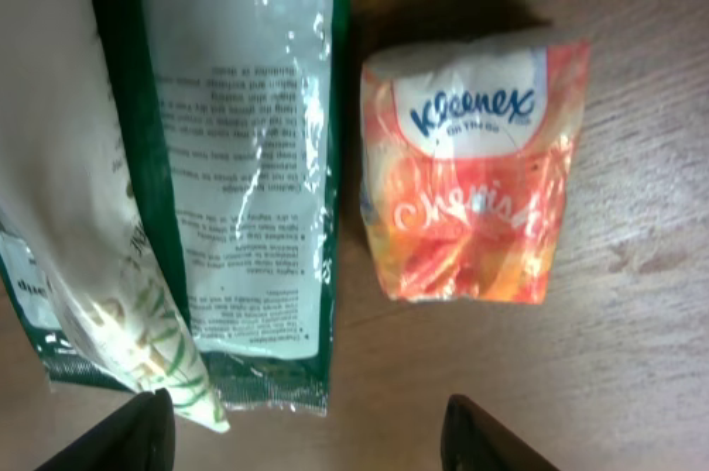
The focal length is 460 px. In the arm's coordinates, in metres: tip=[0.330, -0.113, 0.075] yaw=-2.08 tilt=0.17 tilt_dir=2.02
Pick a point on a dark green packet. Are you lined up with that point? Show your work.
Dark green packet: at (257, 184)
Spot straight below the gripper: (317, 237)
Offset right in the image ≈ -0.019 m
Offset up in the image ≈ 0.020 m
Image right, in the arm's axes = (cos(yaw), sin(yaw)) = (cos(-2.08), sin(-2.08)) = (-0.487, -0.873)
Image up, in the arm's axes = (-sin(yaw), cos(yaw)) = (0.873, -0.487)
Move = offset right × image right + offset up × image up = -0.019 × (-0.487, -0.873) + 0.020 × (0.873, -0.487) = (0.027, 0.007) m
Goal = tip + move = (0.330, -0.113) + (0.027, 0.007) = (0.357, -0.106) m
Length of the move = √(0.027² + 0.007²) = 0.028 m
Lined up (within 0.02 m)? 0.028 ≥ 0.02, so no
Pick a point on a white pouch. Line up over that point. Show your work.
White pouch: at (102, 282)
Spot straight below the gripper: (317, 237)
Offset right in the image ≈ -0.053 m
Offset up in the image ≈ 0.009 m (measured in the arm's xy plane; from this camera angle, the point appears below the landing spot)
Image right, in the arm's axes = (cos(yaw), sin(yaw)) = (cos(-2.08), sin(-2.08)) = (-0.487, -0.873)
Image up, in the arm's axes = (-sin(yaw), cos(yaw)) = (0.873, -0.487)
Move = offset right × image right + offset up × image up = -0.053 × (-0.487, -0.873) + 0.009 × (0.873, -0.487) = (0.034, 0.042) m
Goal = tip + move = (0.330, -0.113) + (0.034, 0.042) = (0.364, -0.071) m
Length of the move = √(0.034² + 0.042²) = 0.054 m
Lined up already (within 0.02 m)? 0.054 ≥ 0.02, so no
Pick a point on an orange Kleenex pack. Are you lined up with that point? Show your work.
Orange Kleenex pack: at (468, 178)
Spot straight below the gripper: (317, 237)
Offset right in the image ≈ 0.042 m
Offset up in the image ≈ 0.030 m
Image right, in the arm's axes = (cos(yaw), sin(yaw)) = (cos(-2.08), sin(-2.08)) = (-0.487, -0.873)
Image up, in the arm's axes = (-sin(yaw), cos(yaw)) = (0.873, -0.487)
Move = offset right × image right + offset up × image up = 0.042 × (-0.487, -0.873) + 0.030 × (0.873, -0.487) = (0.006, -0.051) m
Goal = tip + move = (0.330, -0.113) + (0.006, -0.051) = (0.336, -0.164) m
Length of the move = √(0.006² + (-0.051)²) = 0.051 m
Lined up (within 0.02 m)? 0.051 ≥ 0.02, so no
